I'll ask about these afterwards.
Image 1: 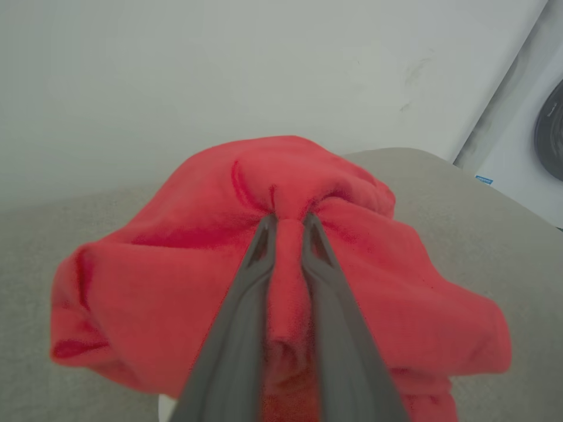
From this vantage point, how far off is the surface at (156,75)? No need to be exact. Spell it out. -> fifteen inches
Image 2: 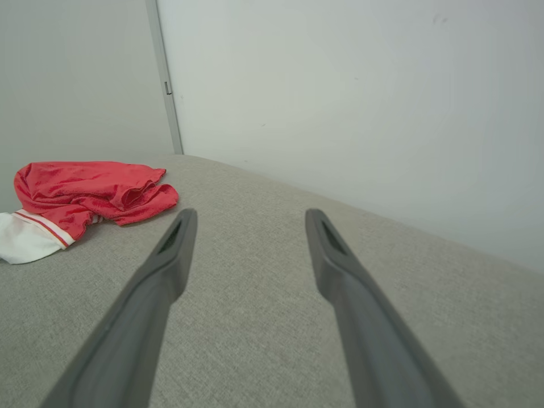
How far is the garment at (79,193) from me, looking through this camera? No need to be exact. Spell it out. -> fourteen inches
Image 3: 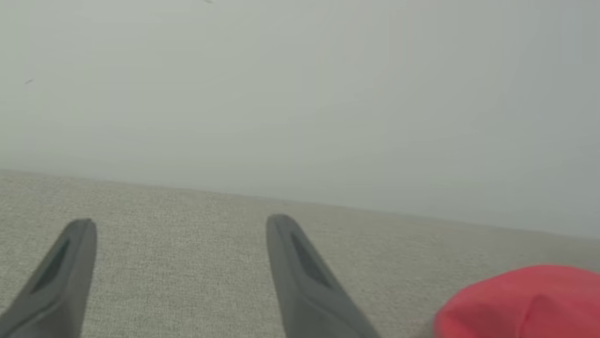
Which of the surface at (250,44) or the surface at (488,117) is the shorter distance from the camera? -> the surface at (250,44)
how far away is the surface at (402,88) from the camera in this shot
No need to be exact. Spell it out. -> twenty-three inches
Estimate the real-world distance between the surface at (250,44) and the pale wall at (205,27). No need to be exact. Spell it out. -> two inches
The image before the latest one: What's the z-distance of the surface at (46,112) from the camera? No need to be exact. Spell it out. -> twenty-two inches
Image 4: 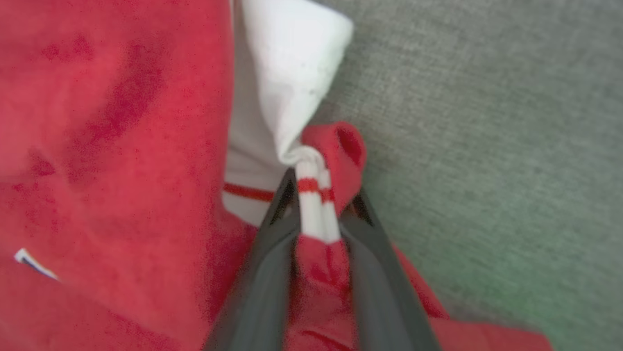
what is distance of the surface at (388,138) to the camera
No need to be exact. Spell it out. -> three inches
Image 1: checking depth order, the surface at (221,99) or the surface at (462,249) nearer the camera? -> the surface at (462,249)
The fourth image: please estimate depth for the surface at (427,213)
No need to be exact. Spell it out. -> four inches
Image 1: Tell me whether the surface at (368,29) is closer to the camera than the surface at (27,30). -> no
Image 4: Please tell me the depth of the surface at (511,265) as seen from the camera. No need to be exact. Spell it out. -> three inches
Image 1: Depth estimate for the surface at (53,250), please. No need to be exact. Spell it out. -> ten inches
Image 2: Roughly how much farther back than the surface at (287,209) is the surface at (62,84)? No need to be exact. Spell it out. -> six inches
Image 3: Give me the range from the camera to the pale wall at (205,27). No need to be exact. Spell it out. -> twenty inches
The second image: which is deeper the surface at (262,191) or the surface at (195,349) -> the surface at (262,191)
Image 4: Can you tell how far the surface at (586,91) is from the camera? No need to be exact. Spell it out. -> three inches
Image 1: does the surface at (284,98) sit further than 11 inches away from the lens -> yes
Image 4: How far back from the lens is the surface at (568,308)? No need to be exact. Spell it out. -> three inches
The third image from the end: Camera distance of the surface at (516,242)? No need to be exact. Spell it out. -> eighteen inches
